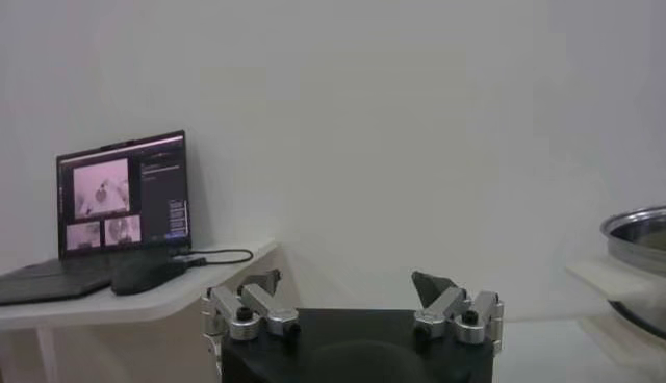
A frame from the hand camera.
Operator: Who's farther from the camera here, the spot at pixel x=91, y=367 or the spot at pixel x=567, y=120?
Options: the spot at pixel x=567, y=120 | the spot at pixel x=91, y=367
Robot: the spot at pixel x=91, y=367
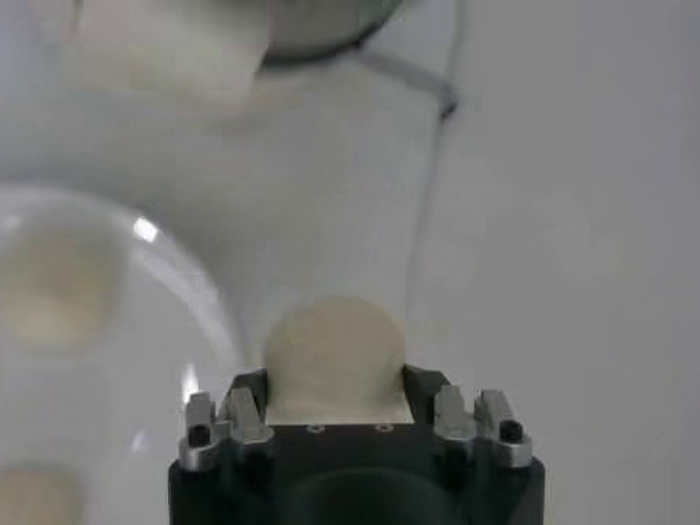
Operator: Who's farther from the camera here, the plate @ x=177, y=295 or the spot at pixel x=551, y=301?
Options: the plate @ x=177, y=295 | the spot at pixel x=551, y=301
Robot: the spot at pixel x=551, y=301
